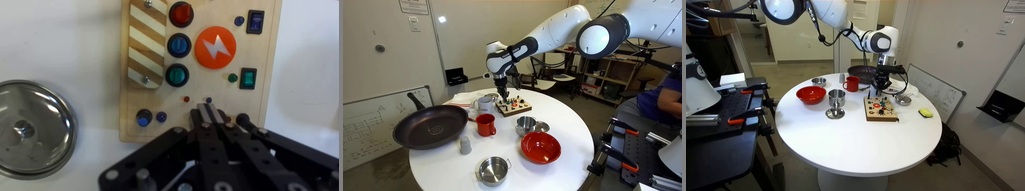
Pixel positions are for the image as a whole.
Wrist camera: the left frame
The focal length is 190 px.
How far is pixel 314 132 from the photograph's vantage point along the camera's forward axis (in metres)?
0.241

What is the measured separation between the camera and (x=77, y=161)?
0.730 feet

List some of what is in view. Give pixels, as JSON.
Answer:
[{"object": "small blue light", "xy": [209, 100]}]

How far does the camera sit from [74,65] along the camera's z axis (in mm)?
207

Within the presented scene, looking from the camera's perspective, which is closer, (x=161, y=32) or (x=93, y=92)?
(x=161, y=32)

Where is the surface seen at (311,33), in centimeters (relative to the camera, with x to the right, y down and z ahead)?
(16.1, -7.2, 22.2)

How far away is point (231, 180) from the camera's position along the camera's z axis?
2.98 inches

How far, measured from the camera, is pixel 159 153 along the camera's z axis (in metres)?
0.100

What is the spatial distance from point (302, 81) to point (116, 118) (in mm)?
221

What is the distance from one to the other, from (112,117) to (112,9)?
0.377 ft

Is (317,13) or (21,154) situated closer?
(21,154)

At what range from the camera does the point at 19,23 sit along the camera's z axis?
19.7 centimetres

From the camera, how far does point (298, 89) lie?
0.231 metres

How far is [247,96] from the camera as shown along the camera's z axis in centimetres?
19.6

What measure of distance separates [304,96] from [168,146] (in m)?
0.207

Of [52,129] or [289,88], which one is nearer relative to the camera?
[52,129]

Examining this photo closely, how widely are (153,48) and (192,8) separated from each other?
52 mm

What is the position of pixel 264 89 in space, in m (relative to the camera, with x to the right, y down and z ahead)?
(0.095, -0.007, 0.196)
